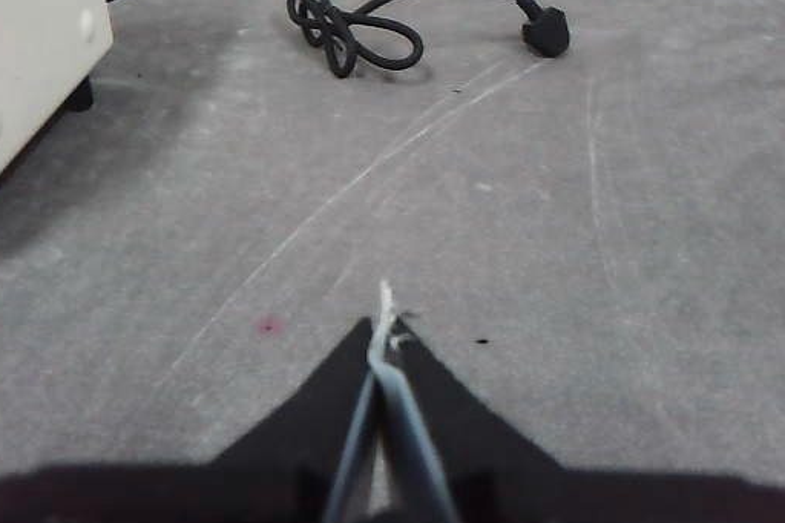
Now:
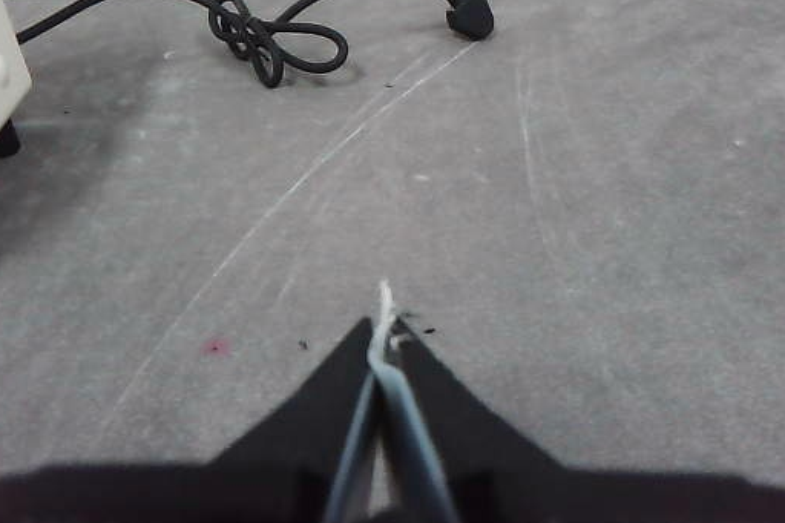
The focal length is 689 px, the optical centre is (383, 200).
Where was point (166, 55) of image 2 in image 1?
[240, 32]
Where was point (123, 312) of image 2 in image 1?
[182, 278]
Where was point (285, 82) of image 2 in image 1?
[355, 74]
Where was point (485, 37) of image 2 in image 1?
[558, 55]
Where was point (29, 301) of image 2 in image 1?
[93, 255]
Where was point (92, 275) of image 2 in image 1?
[155, 238]
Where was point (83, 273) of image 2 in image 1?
[146, 235]
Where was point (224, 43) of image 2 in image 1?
[298, 28]
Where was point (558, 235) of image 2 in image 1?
[619, 264]
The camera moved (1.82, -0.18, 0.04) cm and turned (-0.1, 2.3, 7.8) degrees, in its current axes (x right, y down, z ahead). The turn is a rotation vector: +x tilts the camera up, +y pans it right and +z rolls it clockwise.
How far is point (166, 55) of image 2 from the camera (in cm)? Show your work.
Match in image 1: (240, 32)
Lens distortion: small
Without the rotation = (240, 32) rotated by (0.1, -2.3, -7.8) degrees = (189, 52)
Disparity in x = 189 - 166 = 23 px
Pixels from centre = 189 - 383 = -194 px
Depth = (focal length * move right - pixels from centre * move ahead) / disparity = (689 * 1.82 - (-194) * 0.04) / 23 = (1253.98 - (-7.76)) / 23 = 1261.74 / 23 = 54.9 cm
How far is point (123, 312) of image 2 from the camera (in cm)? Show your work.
Match in image 1: (182, 278)
Lens distortion: small
Without the rotation = (182, 278) rotated by (0.1, -2.3, -7.8) degrees = (164, 307)
Disparity in x = 164 - 123 = 41 px
Pixels from centre = 164 - 383 = -219 px
Depth = (focal length * move right - pixels from centre * move ahead) / disparity = (689 * 1.82 - (-219) * 0.04) / 41 = (1253.98 - (-8.76)) / 41 = 1262.74 / 41 = 30.8 cm
